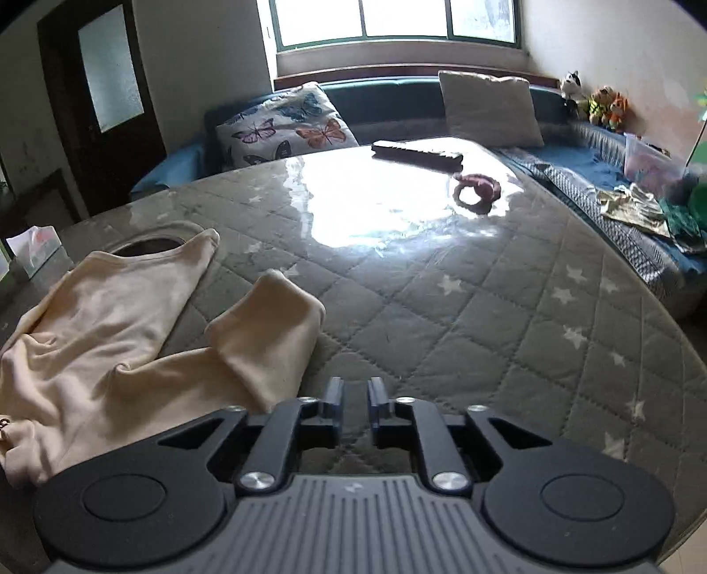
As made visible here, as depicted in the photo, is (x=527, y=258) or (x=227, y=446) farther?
(x=527, y=258)

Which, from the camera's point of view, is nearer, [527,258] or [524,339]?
[524,339]

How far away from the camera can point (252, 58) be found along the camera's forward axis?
4.744ft

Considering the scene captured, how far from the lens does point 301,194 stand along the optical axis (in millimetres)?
437

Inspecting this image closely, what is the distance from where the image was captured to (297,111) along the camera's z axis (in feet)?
4.629

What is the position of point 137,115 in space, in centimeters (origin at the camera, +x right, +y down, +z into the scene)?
(-150.4, -132.6, 162.3)

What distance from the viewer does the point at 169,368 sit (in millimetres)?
211

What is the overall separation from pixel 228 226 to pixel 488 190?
1.090ft

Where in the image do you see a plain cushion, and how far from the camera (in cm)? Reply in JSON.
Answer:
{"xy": [491, 108], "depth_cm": 148.2}

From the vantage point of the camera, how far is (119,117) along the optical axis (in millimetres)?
1713

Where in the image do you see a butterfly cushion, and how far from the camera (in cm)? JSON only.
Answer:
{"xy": [283, 128], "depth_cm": 138.4}

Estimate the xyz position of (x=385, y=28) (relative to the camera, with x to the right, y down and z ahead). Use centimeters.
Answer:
(24.7, -216.5, 186.5)

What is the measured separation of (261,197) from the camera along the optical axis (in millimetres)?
449

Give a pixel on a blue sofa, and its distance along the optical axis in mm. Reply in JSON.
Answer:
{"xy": [588, 159], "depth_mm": 1335}

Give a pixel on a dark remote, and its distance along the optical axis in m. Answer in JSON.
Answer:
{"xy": [418, 154], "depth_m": 0.494}

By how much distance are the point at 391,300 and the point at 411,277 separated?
3.3cm

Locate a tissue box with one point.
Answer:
[38,250]

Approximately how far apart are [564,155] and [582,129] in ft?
1.145

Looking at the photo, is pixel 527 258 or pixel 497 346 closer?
pixel 497 346

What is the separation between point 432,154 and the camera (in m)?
0.478

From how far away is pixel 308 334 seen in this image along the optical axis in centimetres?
19.4

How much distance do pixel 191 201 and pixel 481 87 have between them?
1721mm
